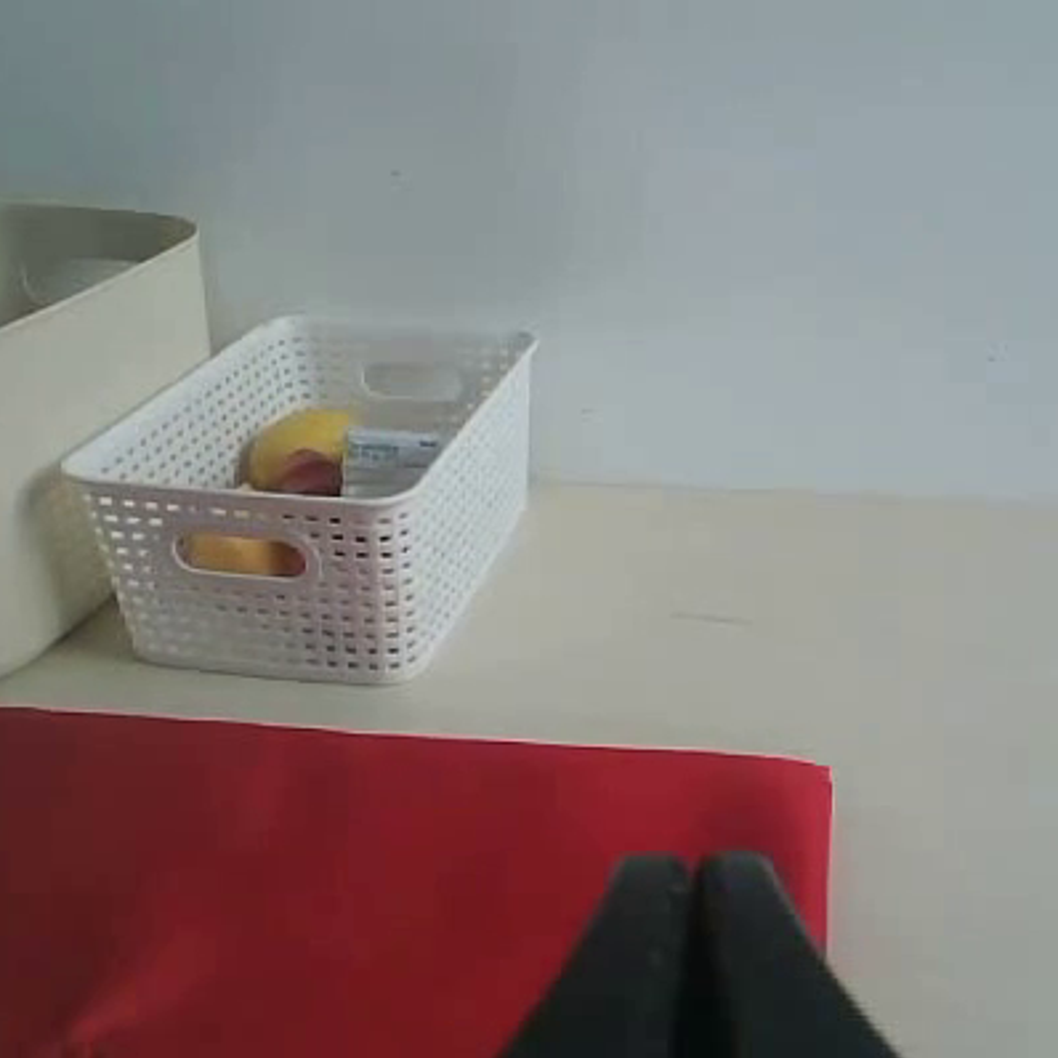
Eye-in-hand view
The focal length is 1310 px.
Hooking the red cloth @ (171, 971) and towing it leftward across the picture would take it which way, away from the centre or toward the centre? away from the centre
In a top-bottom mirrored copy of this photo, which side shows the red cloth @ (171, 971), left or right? left
